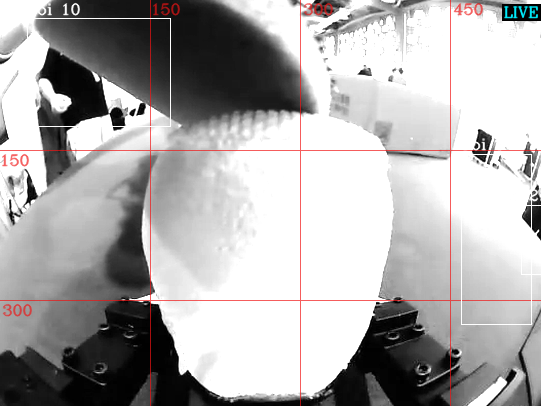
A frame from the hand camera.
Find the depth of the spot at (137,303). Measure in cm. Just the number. 6.7
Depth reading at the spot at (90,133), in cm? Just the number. 83.3
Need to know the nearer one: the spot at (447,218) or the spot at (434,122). spot at (447,218)
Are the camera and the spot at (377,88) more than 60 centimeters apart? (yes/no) No.
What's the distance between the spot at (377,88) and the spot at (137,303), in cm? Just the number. 41.7
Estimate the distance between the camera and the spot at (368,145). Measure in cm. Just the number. 4.9
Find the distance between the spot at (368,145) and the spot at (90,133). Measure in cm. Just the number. 132.7
